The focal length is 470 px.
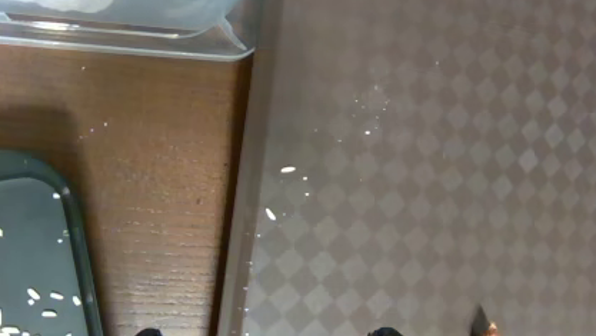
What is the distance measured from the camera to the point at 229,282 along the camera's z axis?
8.58 inches

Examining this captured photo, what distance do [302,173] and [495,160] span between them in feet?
0.394

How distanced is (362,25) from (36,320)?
0.687 feet

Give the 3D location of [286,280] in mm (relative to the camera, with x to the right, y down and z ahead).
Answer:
(-6, 56, 228)

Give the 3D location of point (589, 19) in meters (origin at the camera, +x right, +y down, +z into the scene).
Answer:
(0.182, -0.093, 0.307)

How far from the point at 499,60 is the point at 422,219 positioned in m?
0.105

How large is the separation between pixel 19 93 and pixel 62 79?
18 millimetres

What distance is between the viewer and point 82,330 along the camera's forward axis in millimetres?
192

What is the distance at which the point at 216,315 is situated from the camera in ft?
0.712

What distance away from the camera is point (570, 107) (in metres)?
0.299

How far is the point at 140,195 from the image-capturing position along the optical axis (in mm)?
206

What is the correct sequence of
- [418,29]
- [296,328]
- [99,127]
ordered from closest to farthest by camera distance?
[99,127], [296,328], [418,29]

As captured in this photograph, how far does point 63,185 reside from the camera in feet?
0.630

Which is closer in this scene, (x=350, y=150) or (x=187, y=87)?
(x=187, y=87)

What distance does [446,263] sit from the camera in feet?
0.863

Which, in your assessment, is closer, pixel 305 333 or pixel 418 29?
pixel 305 333

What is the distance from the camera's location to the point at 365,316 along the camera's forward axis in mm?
244

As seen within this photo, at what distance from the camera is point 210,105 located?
219mm

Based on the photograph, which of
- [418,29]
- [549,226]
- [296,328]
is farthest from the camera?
[549,226]

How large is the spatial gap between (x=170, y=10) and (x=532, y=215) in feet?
0.767

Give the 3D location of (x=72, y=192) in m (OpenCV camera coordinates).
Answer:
(-0.098, 0.010, 0.194)

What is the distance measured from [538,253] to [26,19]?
299 mm
